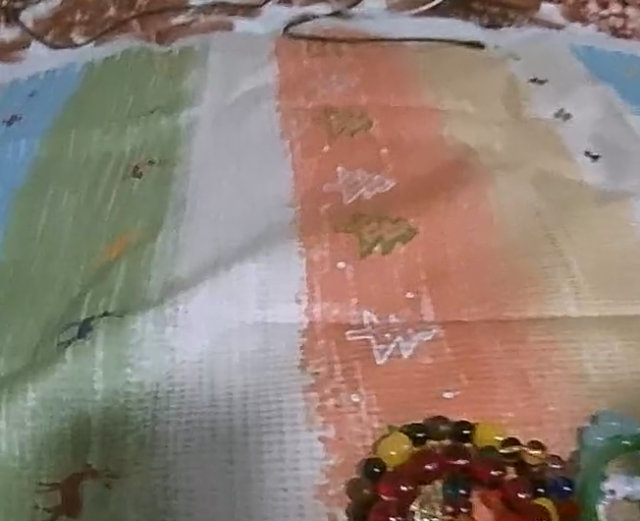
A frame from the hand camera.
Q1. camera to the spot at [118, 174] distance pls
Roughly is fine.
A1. 15 inches

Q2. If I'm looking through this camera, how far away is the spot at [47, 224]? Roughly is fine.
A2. 14 inches

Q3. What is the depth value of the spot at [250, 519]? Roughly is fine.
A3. 8 inches

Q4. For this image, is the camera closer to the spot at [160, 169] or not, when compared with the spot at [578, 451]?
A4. No

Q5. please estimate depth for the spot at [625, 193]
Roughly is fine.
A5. 15 inches

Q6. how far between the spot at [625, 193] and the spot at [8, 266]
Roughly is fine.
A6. 16 inches

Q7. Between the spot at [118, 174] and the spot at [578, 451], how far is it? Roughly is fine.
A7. 13 inches

